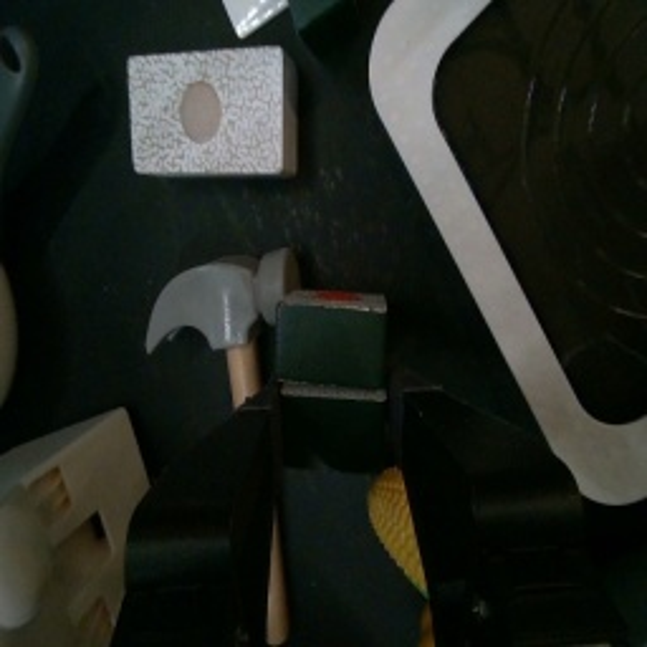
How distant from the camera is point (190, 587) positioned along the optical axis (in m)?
0.07

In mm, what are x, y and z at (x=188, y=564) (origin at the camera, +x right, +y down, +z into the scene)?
(-24, 31, 69)

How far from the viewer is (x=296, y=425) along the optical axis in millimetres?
129

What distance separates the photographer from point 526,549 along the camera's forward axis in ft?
0.24

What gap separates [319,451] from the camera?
130 millimetres

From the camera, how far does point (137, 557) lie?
0.226 ft

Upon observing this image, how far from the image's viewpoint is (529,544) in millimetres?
72

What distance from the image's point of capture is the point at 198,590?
0.228ft

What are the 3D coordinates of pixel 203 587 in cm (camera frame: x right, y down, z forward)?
(-2.1, 3.5, 7.0)

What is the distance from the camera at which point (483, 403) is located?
18.2 cm

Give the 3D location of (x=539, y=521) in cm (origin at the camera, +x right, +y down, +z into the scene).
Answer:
(3.9, 2.7, 7.2)

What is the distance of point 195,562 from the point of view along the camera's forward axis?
2.72 inches
